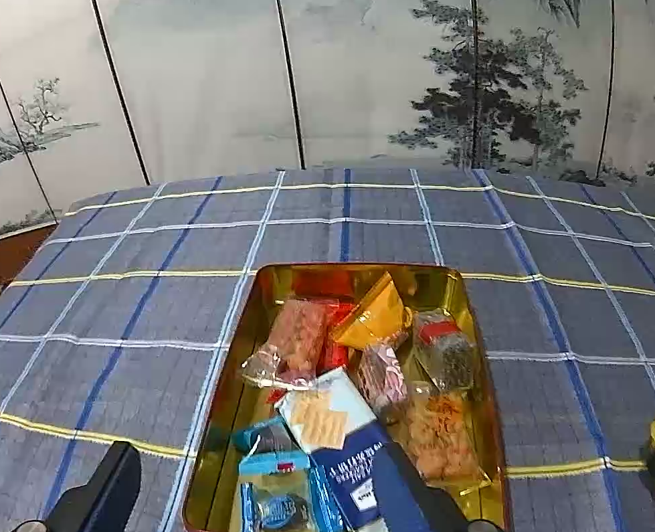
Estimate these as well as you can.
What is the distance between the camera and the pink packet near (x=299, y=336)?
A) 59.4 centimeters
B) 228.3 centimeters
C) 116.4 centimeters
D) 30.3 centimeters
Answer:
D) 30.3 centimeters
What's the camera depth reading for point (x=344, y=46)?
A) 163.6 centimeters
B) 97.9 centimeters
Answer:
B) 97.9 centimeters
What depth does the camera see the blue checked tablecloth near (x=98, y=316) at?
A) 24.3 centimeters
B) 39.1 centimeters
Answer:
B) 39.1 centimeters
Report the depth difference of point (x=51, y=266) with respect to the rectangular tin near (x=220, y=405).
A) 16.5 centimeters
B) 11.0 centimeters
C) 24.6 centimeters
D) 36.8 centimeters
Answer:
C) 24.6 centimeters
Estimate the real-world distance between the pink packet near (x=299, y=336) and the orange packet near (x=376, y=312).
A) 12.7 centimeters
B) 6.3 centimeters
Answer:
B) 6.3 centimeters
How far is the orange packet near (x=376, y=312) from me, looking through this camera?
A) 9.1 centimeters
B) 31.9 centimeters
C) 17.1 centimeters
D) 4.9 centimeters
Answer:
B) 31.9 centimeters
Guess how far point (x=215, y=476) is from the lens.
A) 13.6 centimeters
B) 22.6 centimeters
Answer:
B) 22.6 centimeters
